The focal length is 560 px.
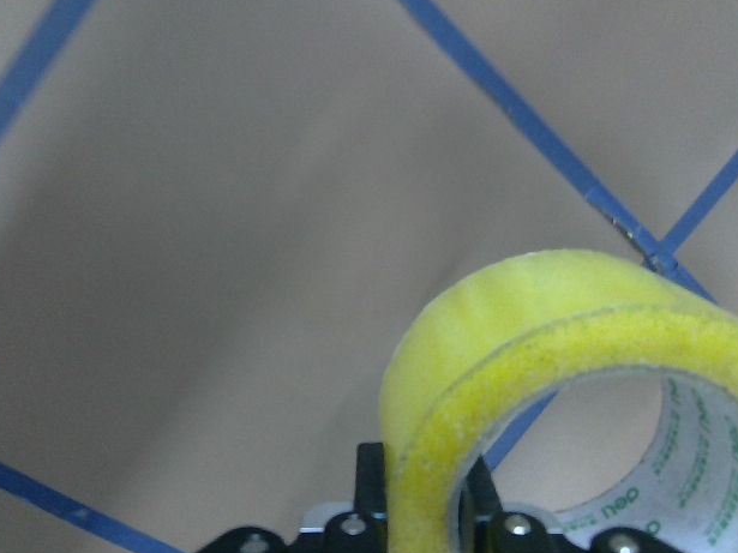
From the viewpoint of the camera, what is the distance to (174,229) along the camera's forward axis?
0.209 metres

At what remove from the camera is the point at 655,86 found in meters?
0.227

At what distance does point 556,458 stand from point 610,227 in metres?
0.119

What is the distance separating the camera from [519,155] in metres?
0.224

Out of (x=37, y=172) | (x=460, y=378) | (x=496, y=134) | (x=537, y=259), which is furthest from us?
(x=496, y=134)

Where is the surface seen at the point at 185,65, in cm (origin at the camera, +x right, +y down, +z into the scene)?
(-6.2, -7.2, 19.2)

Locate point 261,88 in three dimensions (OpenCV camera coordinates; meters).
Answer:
(-0.038, -0.066, 0.199)

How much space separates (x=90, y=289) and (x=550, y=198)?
0.184 metres

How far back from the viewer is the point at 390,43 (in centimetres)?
20.2

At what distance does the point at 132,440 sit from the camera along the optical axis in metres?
0.231

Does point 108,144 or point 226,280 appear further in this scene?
point 226,280

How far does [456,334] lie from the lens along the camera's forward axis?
0.149m

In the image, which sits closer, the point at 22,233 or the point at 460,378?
the point at 460,378

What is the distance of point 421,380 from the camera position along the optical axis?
0.146 metres

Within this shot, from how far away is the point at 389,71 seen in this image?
0.205 meters

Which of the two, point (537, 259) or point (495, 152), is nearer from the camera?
point (537, 259)

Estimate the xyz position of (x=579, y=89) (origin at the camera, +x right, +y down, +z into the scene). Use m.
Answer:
(0.083, -0.074, 0.221)

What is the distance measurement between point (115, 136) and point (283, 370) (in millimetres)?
109

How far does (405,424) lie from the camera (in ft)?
0.470

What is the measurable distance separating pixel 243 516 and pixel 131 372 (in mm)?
84

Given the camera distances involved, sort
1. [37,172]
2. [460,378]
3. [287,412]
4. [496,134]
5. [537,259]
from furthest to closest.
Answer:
[287,412]
[496,134]
[37,172]
[537,259]
[460,378]

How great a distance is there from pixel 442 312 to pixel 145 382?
13.0 centimetres

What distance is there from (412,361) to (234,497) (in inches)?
5.36
